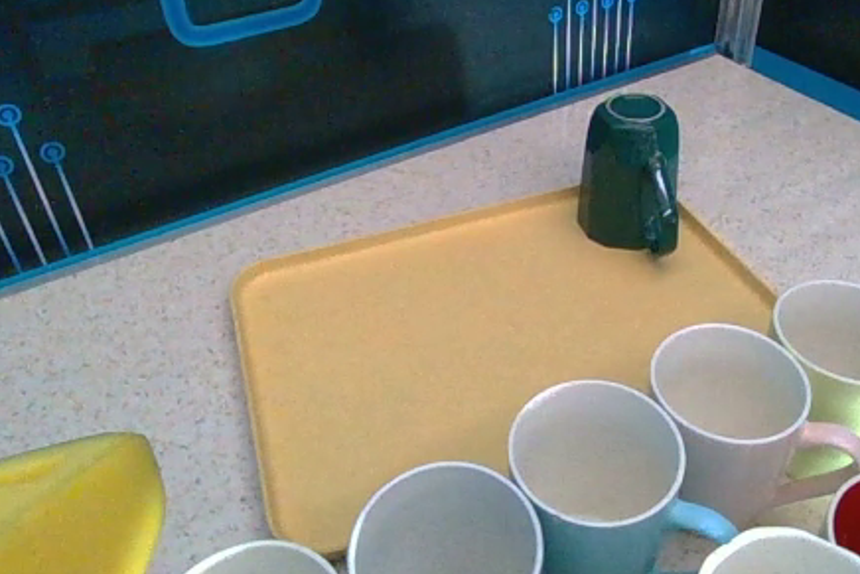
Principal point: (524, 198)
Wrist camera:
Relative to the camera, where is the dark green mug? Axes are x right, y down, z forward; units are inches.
(3.3, 0.3, 24.3)

